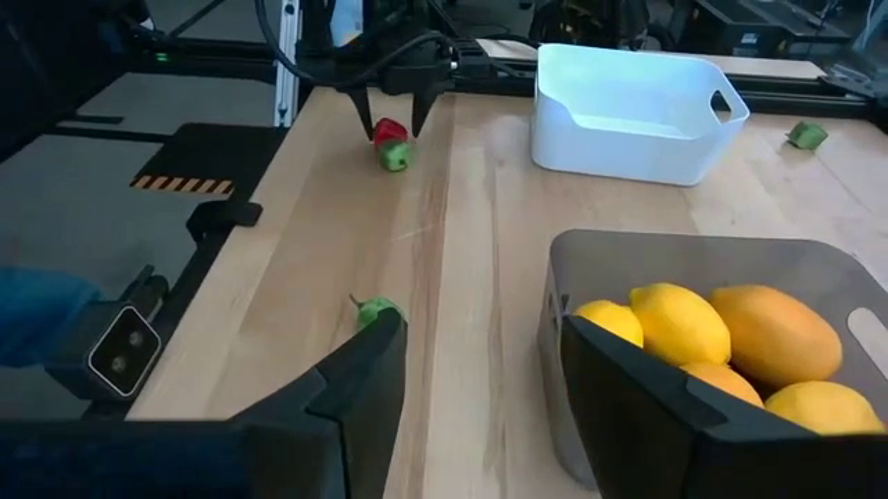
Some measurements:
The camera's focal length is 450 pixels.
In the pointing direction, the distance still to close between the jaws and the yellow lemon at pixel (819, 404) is 9.9 centimetres.
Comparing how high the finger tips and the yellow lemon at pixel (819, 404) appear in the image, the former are higher.
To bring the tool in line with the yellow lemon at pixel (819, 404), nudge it right.
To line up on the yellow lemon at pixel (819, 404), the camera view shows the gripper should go down.
